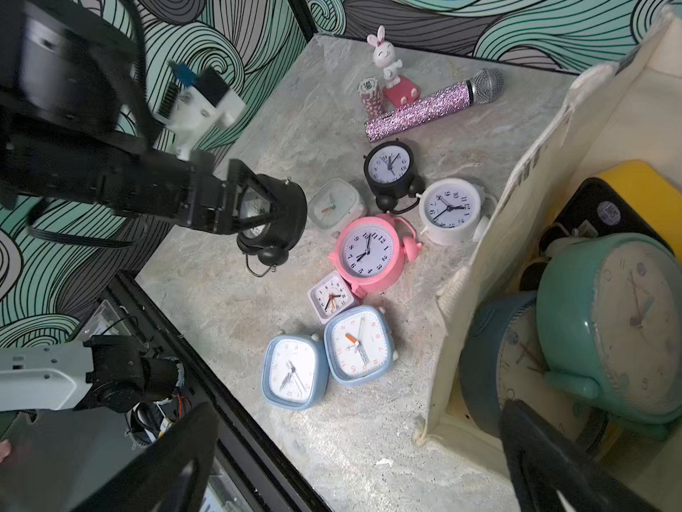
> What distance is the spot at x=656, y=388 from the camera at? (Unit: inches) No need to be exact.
Its depth is about 7 inches.
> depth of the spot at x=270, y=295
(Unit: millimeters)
Roughly 515 millimeters.
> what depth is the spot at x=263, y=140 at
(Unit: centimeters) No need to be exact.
The camera is 67 centimeters from the spot at x=263, y=140.
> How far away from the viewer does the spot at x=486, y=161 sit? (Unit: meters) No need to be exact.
It's 0.46 meters away.
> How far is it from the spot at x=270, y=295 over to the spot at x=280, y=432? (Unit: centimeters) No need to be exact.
Close to 20 centimeters.
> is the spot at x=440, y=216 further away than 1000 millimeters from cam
no
